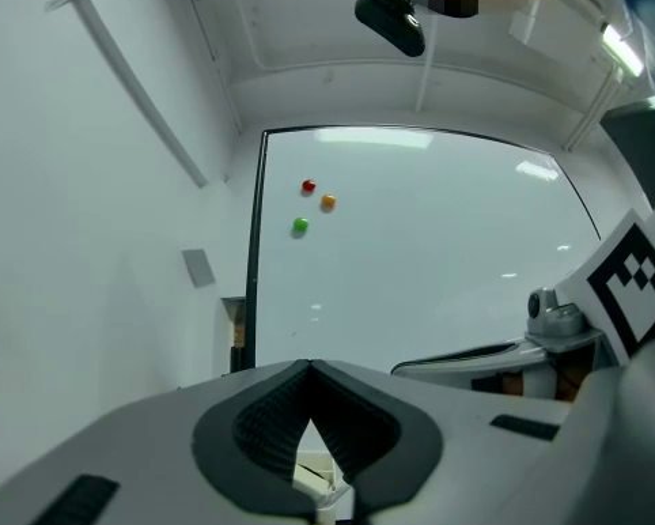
Question: How far from the camera would you say pixel 211,142 is?
[A] 0.3 m
[B] 1.1 m
[C] 0.7 m
[D] 0.4 m
Answer: [B]

Question: Say the depth of pixel 264,75.
[A] 0.7 m
[B] 0.4 m
[C] 1.2 m
Answer: [C]

Question: how far between pixel 264,75 and pixel 288,124
[A] 0.5 m
[B] 0.7 m
[C] 0.9 m
Answer: [A]

Question: Now find how far pixel 487,342 is from pixel 256,76.
[A] 2.0 m
[B] 3.6 m
Answer: [A]

Question: What's the camera-distance offset of pixel 233,212 beyond pixel 487,342?
[A] 2.0 m
[B] 0.9 m
Answer: [B]

